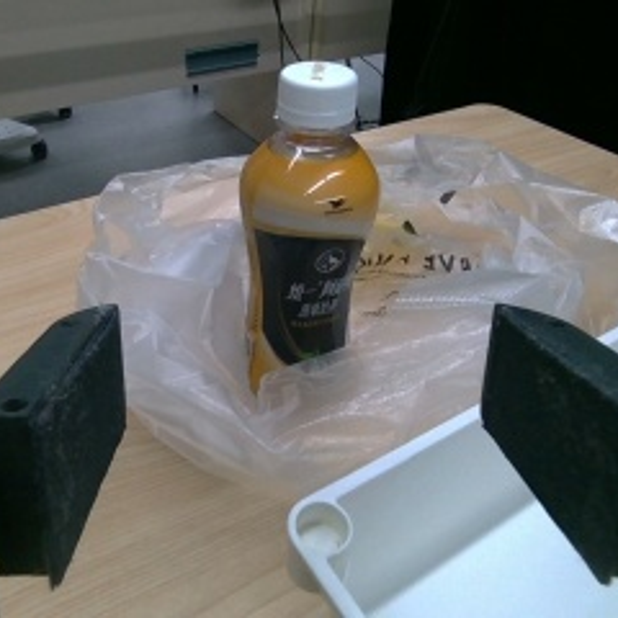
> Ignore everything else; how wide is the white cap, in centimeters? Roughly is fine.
About 3 centimetres across.
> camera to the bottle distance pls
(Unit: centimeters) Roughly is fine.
I'd estimate 21 centimetres.
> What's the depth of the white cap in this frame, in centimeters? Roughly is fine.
Roughly 20 centimetres from the viewpoint.
